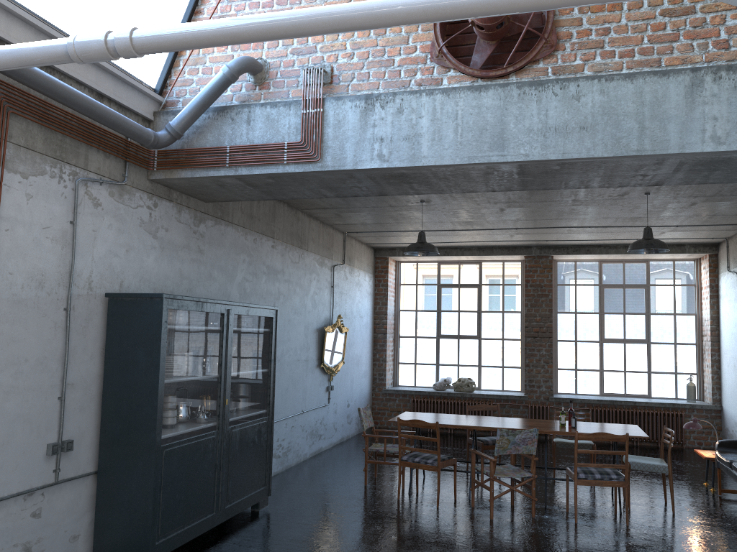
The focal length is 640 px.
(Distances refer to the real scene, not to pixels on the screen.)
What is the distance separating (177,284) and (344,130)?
8.03 ft

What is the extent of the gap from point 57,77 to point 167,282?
2.20 metres

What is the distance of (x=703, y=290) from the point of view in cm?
1273

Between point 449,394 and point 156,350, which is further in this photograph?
point 449,394

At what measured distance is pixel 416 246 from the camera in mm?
8786

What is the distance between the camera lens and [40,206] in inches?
190

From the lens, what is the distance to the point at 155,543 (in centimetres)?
524

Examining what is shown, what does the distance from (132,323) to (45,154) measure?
1.51m

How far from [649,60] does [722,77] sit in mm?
552

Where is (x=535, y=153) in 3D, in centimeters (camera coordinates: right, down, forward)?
(135, -99, 513)

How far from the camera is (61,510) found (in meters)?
5.04

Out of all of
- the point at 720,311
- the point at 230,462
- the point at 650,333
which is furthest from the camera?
the point at 650,333

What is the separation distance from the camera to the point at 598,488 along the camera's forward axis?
861 cm

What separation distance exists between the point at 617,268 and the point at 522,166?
29.9ft

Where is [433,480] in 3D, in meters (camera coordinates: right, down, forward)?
(0.90, 2.83, 8.83)

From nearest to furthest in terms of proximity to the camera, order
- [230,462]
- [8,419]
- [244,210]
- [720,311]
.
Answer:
[8,419] → [230,462] → [244,210] → [720,311]

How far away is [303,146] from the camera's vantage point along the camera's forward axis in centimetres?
566

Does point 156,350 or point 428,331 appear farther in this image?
point 428,331

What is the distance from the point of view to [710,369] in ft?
40.1

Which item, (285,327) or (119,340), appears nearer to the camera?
(119,340)

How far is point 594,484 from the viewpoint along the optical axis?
698 cm

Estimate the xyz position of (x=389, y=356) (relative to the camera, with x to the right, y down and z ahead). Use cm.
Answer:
(45, 178, 1407)

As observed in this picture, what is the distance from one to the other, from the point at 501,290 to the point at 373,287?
2816mm
